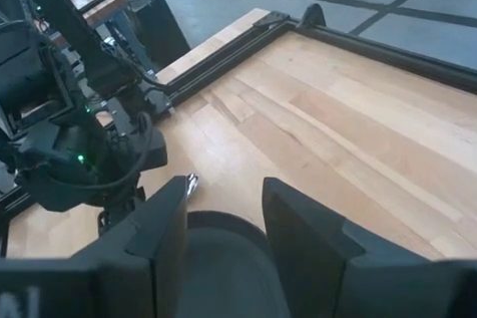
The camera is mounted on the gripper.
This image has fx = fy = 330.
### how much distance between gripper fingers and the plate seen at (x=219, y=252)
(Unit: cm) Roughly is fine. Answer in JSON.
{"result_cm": 30}

